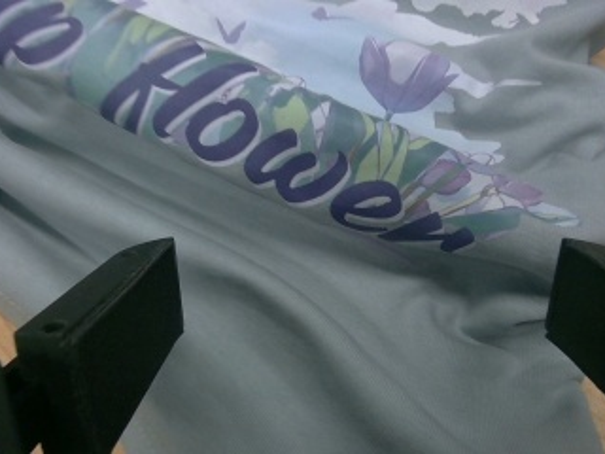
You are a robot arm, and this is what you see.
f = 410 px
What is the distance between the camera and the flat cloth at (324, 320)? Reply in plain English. Looks like 11.2 centimetres.
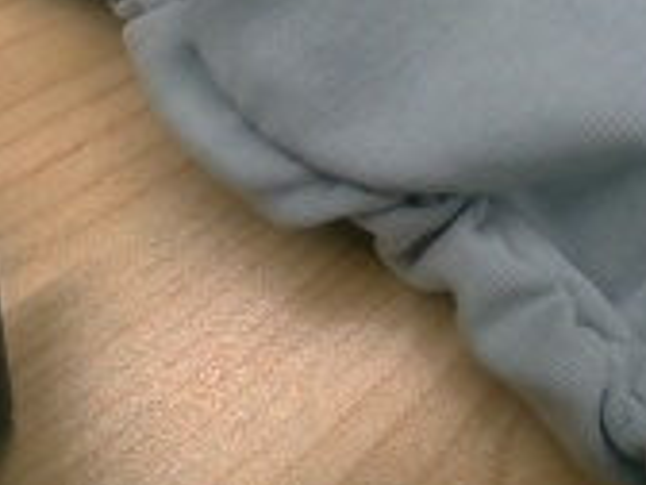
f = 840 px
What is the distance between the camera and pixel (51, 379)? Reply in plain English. Looks like 10.1 centimetres.
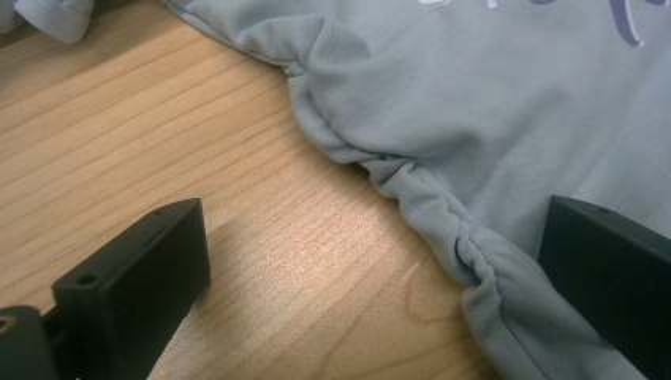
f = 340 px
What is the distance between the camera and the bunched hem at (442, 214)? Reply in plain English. Looks like 8.7 centimetres.
